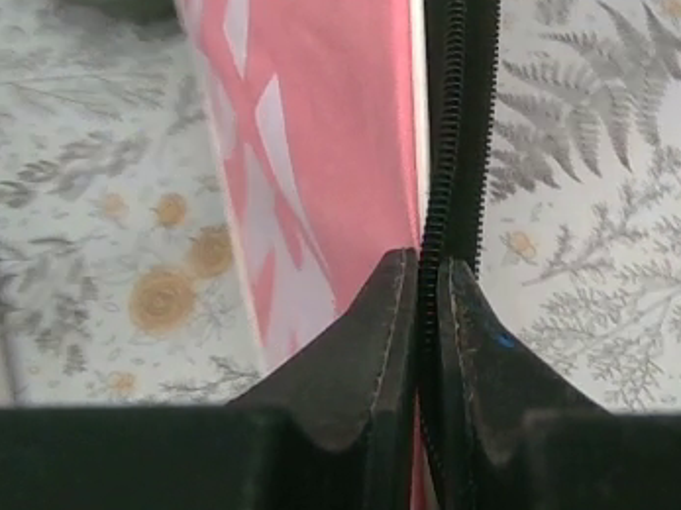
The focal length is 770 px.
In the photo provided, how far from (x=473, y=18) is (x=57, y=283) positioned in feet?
1.333

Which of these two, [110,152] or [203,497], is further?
[110,152]

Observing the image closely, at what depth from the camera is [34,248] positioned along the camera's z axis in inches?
19.66

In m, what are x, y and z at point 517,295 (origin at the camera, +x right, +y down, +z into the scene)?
(0.101, 0.023, 0.433)

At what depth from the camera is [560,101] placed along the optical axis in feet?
1.470

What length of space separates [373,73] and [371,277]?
0.141 feet

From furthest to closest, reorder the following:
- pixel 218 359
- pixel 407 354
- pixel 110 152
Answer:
pixel 110 152
pixel 218 359
pixel 407 354

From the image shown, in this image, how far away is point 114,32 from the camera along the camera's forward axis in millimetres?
518

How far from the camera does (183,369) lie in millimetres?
465

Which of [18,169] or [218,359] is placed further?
[18,169]

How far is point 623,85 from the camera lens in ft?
1.450

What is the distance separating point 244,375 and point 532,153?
21.1 cm

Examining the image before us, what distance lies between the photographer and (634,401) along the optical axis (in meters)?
0.410

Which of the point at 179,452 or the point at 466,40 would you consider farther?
the point at 466,40

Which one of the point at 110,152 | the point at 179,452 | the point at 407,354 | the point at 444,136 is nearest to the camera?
the point at 179,452

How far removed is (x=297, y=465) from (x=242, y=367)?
42.1 cm

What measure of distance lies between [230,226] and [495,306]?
6.51 inches

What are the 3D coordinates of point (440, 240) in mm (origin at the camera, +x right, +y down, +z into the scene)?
(18, -3, 137)

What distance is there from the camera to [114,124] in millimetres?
505

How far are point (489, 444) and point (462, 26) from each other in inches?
3.75

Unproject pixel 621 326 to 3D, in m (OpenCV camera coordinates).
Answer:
(0.156, 0.040, 0.418)

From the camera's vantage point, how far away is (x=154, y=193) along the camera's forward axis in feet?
1.609

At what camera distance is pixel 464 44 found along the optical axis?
14.0 cm
